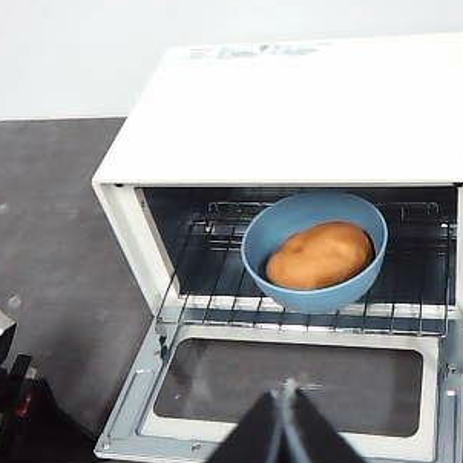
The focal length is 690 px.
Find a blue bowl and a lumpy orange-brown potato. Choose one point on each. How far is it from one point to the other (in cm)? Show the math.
Blue bowl: pixel (295, 213), depth ~ 59.4 cm
Lumpy orange-brown potato: pixel (325, 253), depth ~ 55.1 cm
Offset across the image ~ 4.3 cm
Depth offset = 59.4 - 55.1 = 4.3 cm
Straight-line distance = sqrt(offset across the image**2 + depth offset**2) = sqrt(4.3**2 + 4.3**2) = 6.1 cm
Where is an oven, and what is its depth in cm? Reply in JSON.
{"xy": [448, 137], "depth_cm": 51.6}
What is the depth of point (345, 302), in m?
0.550
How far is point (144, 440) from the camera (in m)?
0.565
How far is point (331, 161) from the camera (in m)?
0.517
